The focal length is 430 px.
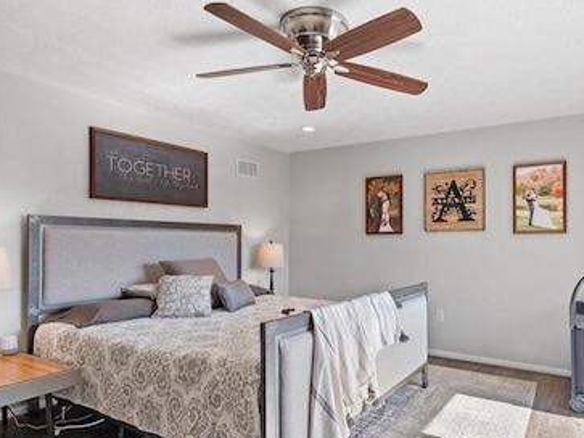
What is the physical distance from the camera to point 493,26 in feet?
7.25

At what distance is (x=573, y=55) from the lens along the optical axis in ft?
8.17

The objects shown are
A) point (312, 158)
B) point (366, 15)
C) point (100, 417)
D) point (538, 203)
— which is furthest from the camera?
point (312, 158)

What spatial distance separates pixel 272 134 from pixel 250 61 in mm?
1903

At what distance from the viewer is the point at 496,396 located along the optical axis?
3.13 m

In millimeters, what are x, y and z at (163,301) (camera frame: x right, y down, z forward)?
(-965, 645, 3383)

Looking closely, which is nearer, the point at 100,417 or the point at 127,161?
the point at 100,417

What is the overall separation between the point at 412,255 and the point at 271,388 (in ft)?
10.1

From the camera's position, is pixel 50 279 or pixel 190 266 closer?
pixel 50 279

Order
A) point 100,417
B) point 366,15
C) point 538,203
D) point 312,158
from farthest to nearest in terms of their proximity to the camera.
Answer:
point 312,158 > point 538,203 > point 100,417 > point 366,15

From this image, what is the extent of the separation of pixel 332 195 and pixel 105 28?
3.20 m

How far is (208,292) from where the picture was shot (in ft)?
11.4

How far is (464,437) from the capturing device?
2.52m

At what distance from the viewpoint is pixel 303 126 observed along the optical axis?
434cm

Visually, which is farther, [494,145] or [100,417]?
[494,145]

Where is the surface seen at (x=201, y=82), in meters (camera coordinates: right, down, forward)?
(-0.63, -0.98, 3.24)

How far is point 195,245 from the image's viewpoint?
431 centimetres

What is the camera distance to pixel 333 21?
7.13 feet

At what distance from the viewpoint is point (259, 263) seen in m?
4.87

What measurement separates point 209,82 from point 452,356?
347 centimetres

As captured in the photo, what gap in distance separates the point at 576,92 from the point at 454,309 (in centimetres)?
230

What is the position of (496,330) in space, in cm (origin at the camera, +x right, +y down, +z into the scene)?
(203, 111, 396)

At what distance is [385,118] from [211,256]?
2205mm
